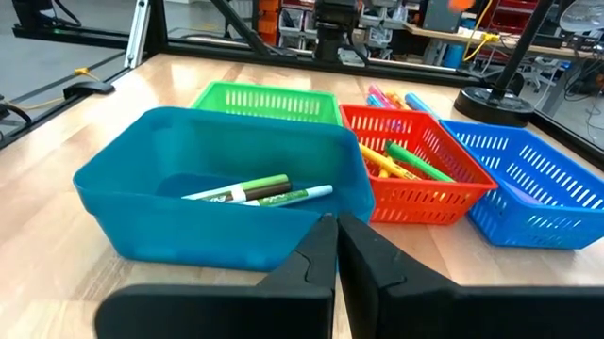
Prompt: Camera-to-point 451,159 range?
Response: It's roughly 12.1 inches from the lens.

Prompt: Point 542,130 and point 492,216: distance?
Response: About 14.7 inches, straight-line.

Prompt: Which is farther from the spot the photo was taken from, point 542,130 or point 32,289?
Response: Point 542,130, it's more distant.

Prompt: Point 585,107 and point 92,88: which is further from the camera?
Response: I think point 585,107.

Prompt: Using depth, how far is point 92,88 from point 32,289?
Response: About 13.4 inches.

